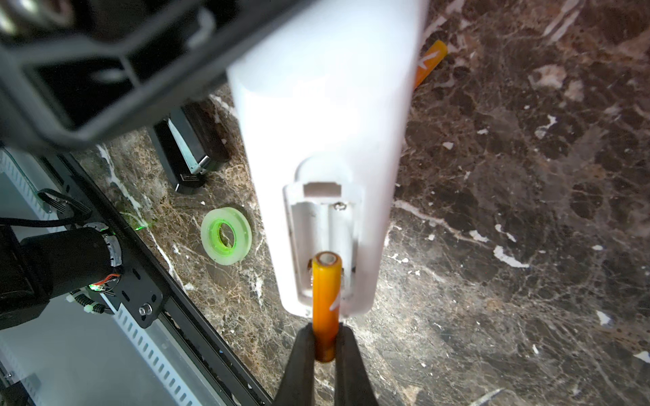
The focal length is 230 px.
Operator: Tell me the distance from the viewpoint to the green tape roll. Use a full sentence.
Robot: The picture puts the green tape roll at a depth of 20.8 cm.
Operator: Length of the orange battery @ x=326, y=263 (longest side)? Use a full sentence.
Robot: The actual length of the orange battery @ x=326, y=263 is close to 4.3 cm.
Operator: Estimate the distance that separates the orange battery @ x=326, y=263 and the green tape roll @ x=229, y=216. Use a full sentence.
Robot: As the crow flies, the orange battery @ x=326, y=263 to the green tape roll @ x=229, y=216 is 15.7 cm.
Operator: please estimate depth for the orange battery @ x=326, y=263
Use a full sentence.
Robot: The orange battery @ x=326, y=263 is at a depth of 7.7 cm.
